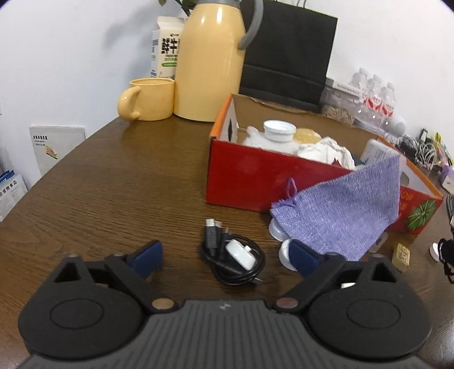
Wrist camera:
The white jar is roughly 39 millimetres across.
